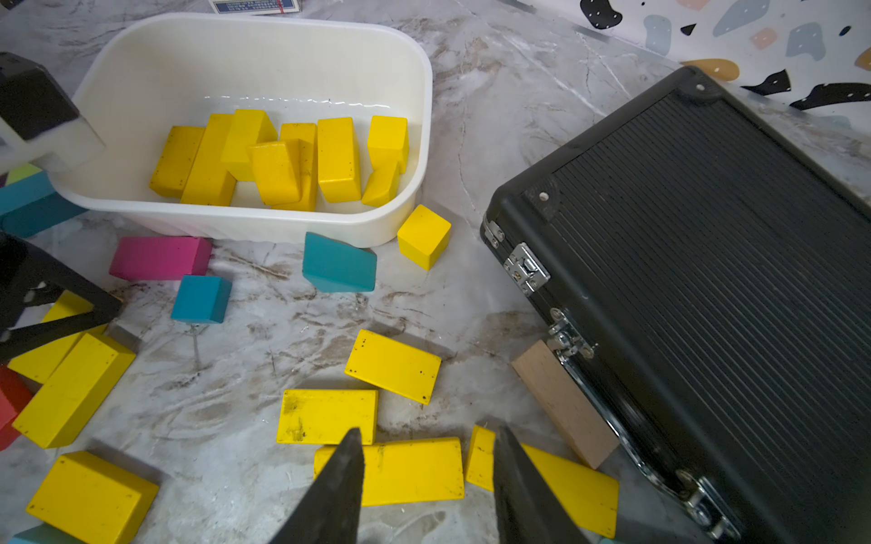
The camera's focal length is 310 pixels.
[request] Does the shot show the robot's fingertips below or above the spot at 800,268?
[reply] Below.
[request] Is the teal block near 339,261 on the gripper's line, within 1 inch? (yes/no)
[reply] No.
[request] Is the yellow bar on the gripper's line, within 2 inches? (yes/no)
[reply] No.
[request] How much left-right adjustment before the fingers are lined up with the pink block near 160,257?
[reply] Left by 7.9 inches.
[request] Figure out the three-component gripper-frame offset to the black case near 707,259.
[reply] Right by 6.6 inches, then up by 0.5 inches, then forward by 4.2 inches.
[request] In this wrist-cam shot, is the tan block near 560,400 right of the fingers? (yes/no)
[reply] Yes.
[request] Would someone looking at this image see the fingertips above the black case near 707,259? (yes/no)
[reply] No.
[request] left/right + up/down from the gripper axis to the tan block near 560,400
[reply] Right by 3.4 inches, then down by 2.9 inches.
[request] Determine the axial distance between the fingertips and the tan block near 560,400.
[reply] Around 3.3 inches.
